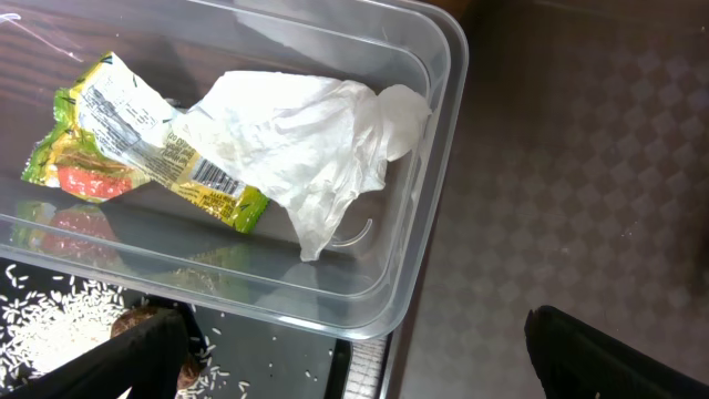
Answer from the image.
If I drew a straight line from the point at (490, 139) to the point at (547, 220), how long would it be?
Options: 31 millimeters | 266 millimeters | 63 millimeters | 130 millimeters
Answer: 63 millimeters
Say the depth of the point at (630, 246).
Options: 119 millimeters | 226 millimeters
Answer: 226 millimeters
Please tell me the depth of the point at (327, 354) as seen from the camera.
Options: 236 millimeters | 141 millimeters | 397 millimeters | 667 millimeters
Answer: 236 millimeters
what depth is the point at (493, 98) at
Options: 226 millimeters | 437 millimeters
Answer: 226 millimeters
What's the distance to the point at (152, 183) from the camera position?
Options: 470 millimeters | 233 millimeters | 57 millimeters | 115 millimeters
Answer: 233 millimeters
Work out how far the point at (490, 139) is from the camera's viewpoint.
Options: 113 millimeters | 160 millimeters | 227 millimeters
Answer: 227 millimeters
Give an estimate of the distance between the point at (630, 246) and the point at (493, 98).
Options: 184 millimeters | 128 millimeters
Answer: 128 millimeters
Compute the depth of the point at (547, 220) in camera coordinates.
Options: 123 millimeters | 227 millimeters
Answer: 227 millimeters
